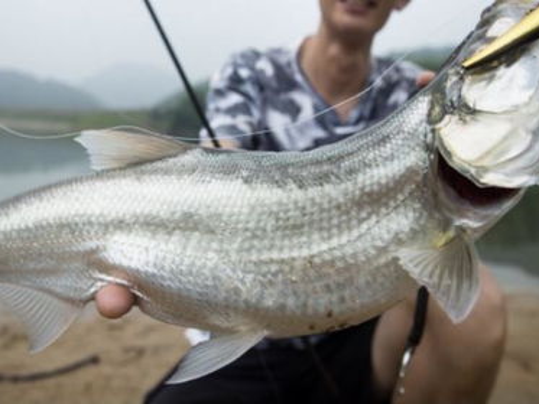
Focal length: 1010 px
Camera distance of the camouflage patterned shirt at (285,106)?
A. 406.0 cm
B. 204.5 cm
B
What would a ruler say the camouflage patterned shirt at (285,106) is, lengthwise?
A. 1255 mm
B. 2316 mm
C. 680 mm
C
